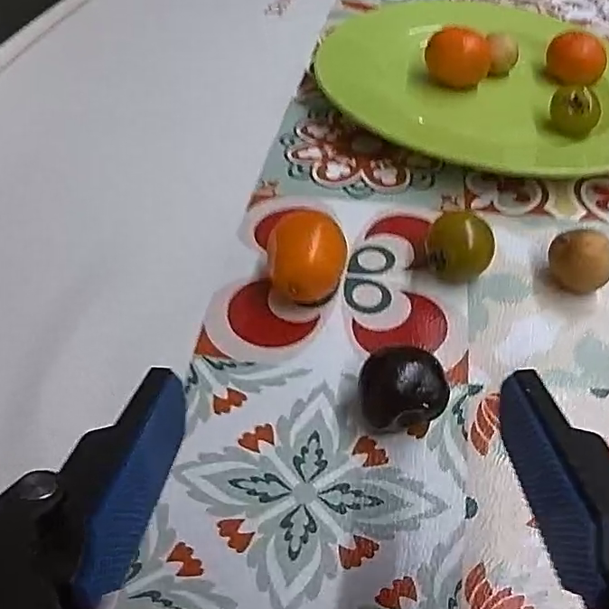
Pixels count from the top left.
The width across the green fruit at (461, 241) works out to 2.7 cm.
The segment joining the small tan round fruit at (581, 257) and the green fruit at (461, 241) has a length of 4.9 cm.
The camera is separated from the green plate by 33.1 cm.
